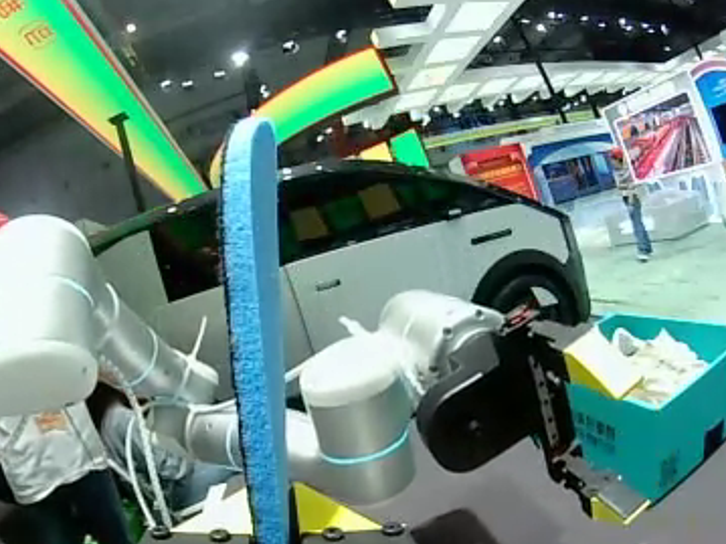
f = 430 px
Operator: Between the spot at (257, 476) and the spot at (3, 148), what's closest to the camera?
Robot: the spot at (257, 476)
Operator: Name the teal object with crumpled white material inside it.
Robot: An open box
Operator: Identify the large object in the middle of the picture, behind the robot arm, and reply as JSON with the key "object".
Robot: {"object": "car"}
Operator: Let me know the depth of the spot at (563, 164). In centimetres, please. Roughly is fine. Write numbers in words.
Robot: six hundred sixty-seven centimetres
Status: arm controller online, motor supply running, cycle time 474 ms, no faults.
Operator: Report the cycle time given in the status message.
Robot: The cycle time is 474 ms.
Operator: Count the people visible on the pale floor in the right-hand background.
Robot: There is one person there.
